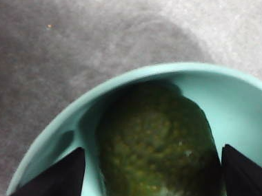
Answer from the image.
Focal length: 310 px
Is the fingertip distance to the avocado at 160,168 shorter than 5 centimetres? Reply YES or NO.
YES
